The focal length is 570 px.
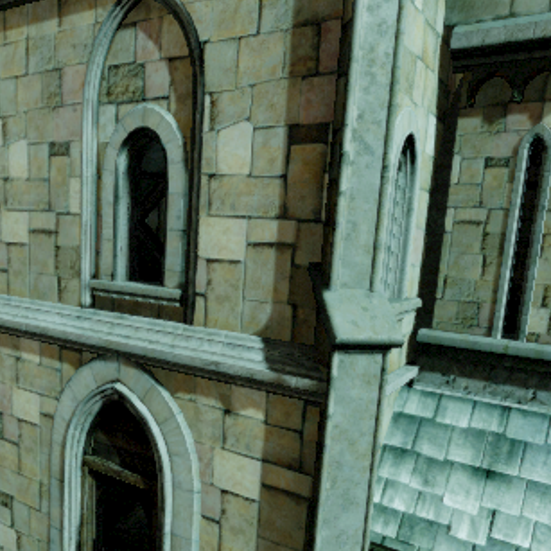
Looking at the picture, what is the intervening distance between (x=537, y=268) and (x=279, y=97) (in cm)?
375

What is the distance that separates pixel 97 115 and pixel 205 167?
6.28 ft

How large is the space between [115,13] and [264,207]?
3.14 metres

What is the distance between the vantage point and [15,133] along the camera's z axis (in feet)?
26.4

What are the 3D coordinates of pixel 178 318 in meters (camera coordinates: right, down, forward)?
(-1.21, 0.55, 6.91)

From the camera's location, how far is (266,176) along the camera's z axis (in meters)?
6.22

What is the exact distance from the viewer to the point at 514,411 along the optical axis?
731 cm

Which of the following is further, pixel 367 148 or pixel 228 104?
pixel 228 104

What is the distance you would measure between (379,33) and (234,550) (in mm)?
5505

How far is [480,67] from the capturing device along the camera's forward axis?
7621 millimetres

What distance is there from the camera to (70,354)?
740 centimetres

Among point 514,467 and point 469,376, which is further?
point 469,376

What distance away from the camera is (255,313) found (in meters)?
6.32

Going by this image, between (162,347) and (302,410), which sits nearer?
(302,410)

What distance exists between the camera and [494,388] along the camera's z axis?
24.8 feet

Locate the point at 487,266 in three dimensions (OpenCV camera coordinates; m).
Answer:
(2.58, -0.06, 7.66)

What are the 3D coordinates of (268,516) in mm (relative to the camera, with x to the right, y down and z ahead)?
(-91, 2634, 6052)

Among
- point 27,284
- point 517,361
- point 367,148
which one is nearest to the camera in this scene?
point 367,148

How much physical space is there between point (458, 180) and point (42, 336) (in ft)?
19.2

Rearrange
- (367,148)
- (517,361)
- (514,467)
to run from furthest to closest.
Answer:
1. (517,361)
2. (514,467)
3. (367,148)

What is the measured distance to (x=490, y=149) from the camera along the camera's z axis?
301 inches

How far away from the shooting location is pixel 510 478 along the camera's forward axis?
22.4 ft

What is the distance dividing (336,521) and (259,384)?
5.12 feet
